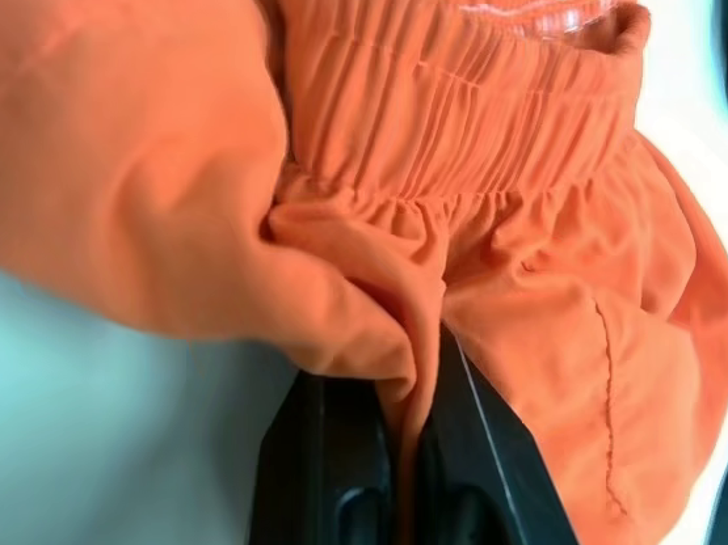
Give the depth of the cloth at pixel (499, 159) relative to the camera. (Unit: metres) Estimated at 0.09 m.
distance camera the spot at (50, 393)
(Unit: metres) Its depth is about 0.07 m.
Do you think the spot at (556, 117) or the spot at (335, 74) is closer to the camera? The spot at (335, 74) sits closer.
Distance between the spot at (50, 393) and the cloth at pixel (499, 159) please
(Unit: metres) Around 0.08 m.
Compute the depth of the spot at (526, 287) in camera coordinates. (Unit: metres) It's 0.10 m away.
